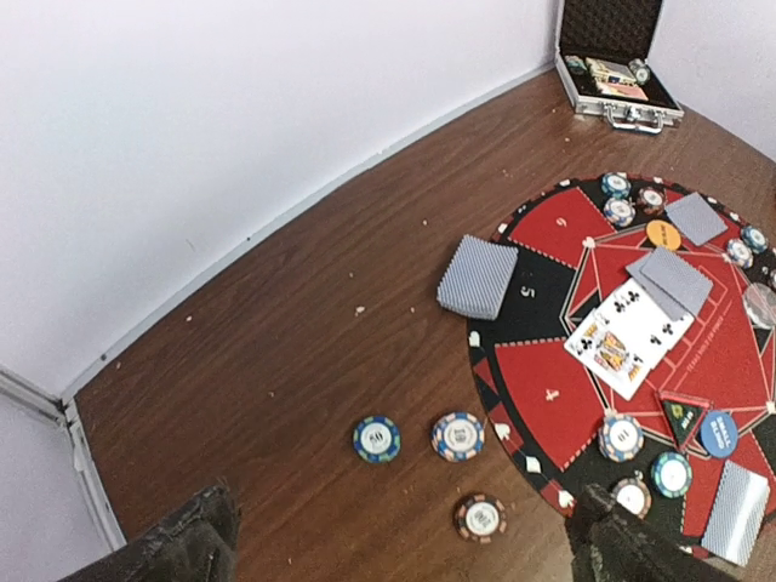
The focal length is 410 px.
Prompt: Which way should I jog the tool to line it up with the blue diamond-backed playing card at pixel <734, 494>, left or right?
Response: right

Prompt: Along the direction of approach, how far does the blue diamond-backed playing card at pixel <734, 494> lie ahead of the tips? Answer in centimetres. Number only.
Response: 10.9

Prompt: In the image, to point at the blue diamond-backed playing card at pixel <734, 494>, up or down for the end effector?
Response: down

